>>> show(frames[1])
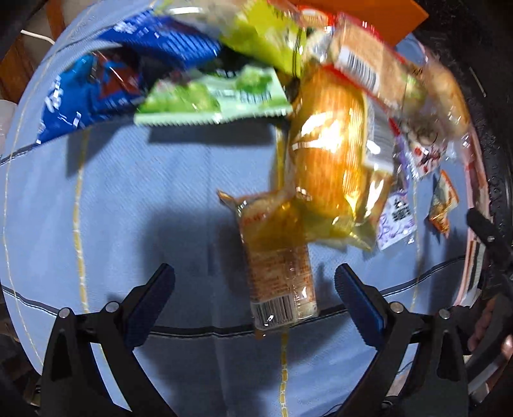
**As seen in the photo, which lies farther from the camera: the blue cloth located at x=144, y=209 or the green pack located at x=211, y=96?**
blue cloth

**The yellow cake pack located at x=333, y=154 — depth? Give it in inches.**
3.2

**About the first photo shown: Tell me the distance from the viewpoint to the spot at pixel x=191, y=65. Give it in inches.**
3.2

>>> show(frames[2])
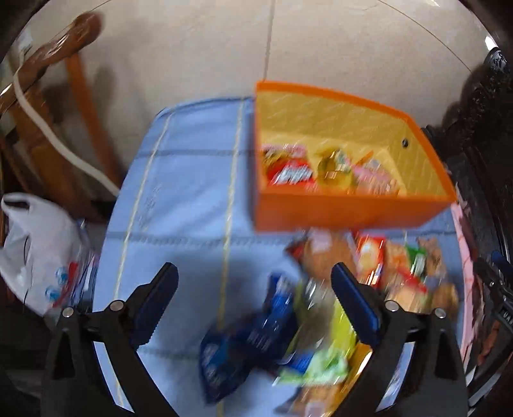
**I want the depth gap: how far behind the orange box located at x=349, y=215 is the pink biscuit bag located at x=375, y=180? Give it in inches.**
2.9

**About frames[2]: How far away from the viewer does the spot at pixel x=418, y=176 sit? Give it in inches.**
11.5

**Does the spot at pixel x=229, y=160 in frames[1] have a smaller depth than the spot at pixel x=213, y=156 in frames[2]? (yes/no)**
Yes.

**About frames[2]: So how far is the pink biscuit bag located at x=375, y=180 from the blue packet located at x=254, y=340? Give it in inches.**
11.9

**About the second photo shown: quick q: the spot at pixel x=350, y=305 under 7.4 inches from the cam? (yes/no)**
Yes.

